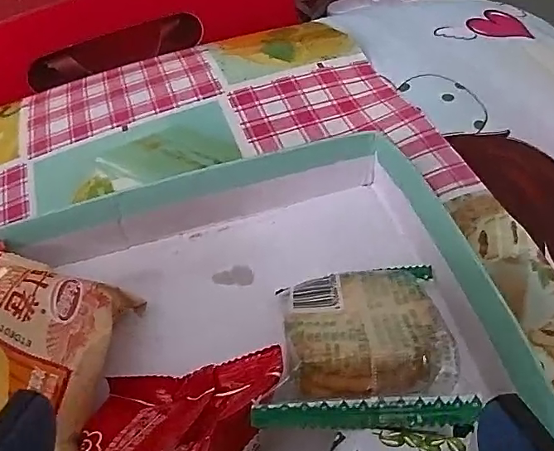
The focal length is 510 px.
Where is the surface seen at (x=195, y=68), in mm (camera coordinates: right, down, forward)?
(-53, -102, 317)

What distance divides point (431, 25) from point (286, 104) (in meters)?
0.145

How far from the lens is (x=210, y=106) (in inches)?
11.44

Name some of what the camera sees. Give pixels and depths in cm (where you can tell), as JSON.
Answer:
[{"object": "clear-wrapped cake", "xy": [369, 332]}, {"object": "tray", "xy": [452, 233], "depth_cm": 18.6}]

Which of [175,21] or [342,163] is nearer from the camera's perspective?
[342,163]

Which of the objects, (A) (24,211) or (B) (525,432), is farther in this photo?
(A) (24,211)

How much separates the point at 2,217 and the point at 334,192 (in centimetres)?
17.9

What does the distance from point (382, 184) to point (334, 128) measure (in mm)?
62

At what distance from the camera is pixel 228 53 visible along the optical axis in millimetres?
325

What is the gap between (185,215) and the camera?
0.228m

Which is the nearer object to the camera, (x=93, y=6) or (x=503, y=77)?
(x=503, y=77)

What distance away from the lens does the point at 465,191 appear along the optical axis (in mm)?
231

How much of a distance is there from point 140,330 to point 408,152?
0.156m

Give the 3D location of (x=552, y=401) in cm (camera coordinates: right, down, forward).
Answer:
(8.6, 5.3, 13.4)

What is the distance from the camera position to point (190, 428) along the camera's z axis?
13.8cm

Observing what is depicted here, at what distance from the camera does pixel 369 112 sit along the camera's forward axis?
28.3cm

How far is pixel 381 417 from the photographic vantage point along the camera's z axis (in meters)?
0.138

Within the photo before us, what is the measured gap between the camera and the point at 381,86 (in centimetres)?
29.9
